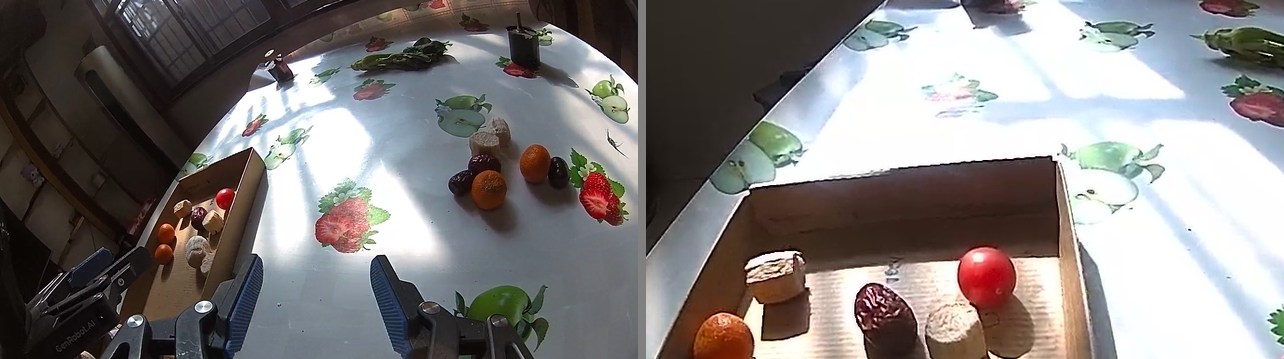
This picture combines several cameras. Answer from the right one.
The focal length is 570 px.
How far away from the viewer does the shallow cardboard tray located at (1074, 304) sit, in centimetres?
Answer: 26cm
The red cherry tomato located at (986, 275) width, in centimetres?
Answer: 3cm
